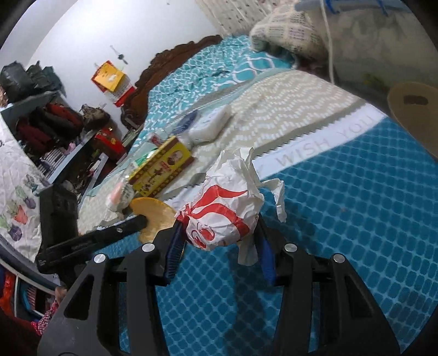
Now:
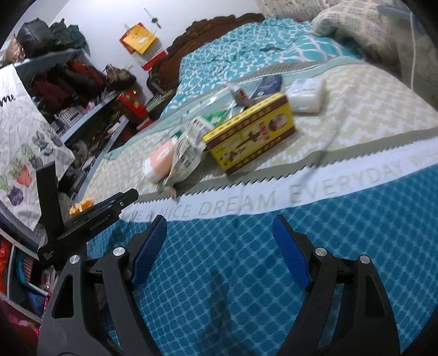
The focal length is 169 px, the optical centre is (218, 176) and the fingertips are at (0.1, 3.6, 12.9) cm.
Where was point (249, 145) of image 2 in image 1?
[157, 178]
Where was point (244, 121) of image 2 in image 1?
[148, 163]
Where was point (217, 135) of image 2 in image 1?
[133, 176]
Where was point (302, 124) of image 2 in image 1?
[201, 152]
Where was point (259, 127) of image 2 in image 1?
[160, 165]
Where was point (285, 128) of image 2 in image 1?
[183, 160]
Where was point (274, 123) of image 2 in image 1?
[171, 159]
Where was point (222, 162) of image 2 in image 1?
[142, 192]
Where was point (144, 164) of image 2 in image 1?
[107, 199]
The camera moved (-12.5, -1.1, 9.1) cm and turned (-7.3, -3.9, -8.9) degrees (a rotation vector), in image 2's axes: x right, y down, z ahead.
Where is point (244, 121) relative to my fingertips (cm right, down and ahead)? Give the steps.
In image 1: (148, 163)
Lens distortion: too large to triangulate
Estimated depth ~ 18.5 cm
Right of the camera ~ 2.9 cm
Down from the camera ~ -6.3 cm
Offset = (right, down, depth) - fingertips = (2.9, -6.3, 18.5) - (0.1, 3.6, 12.9) = (2.8, -9.9, 5.6) cm
If I closed now, would that point be between the fingertips? no
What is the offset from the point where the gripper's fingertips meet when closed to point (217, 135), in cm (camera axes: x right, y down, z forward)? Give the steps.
In image 1: (133, 176)
Lens distortion: too large to triangulate
Estimated depth ~ 18.9 cm
Right of the camera = (x - centre x) * depth / focal length = (217 - 218) * 18.9 / 169 = -0.1 cm
Down from the camera = (y - centre y) * depth / focal length = (135 - 176) * 18.9 / 169 = -4.6 cm
Offset = (right, down, depth) - fingertips = (-0.1, -4.6, 18.9) - (0.1, 3.6, 12.9) = (-0.2, -8.2, 6.0) cm
If I closed now, would that point be between the fingertips? no
